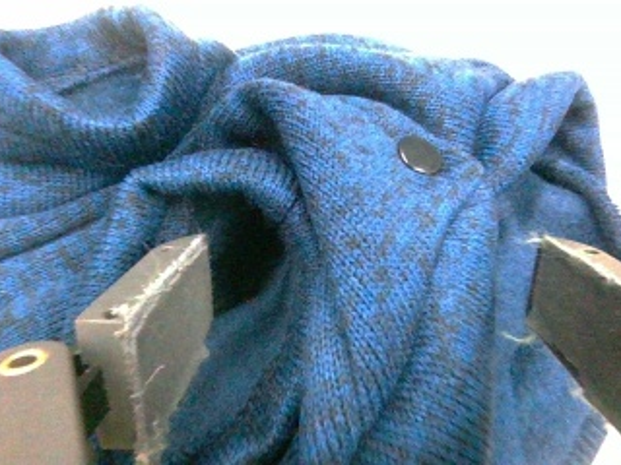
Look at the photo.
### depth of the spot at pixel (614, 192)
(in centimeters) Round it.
I'd estimate 18 centimeters.

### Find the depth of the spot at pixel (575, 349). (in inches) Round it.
3 inches or so.

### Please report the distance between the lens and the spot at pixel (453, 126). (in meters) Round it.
About 0.11 meters from the camera.

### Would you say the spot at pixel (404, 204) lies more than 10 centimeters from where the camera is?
No

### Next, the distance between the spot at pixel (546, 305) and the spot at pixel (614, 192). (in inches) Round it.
Roughly 5 inches.

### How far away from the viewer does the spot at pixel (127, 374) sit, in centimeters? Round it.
Roughly 6 centimeters.

